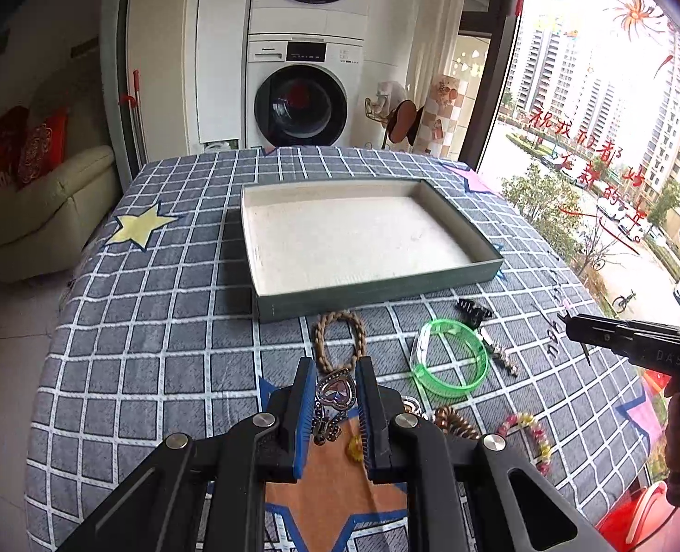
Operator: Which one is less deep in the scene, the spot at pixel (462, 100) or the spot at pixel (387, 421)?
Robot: spot at pixel (387, 421)
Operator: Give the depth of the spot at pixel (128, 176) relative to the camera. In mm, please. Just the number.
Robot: 1026
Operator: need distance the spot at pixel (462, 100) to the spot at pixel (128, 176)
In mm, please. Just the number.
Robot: 1563
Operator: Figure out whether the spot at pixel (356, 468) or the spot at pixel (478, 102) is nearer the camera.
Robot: spot at pixel (356, 468)
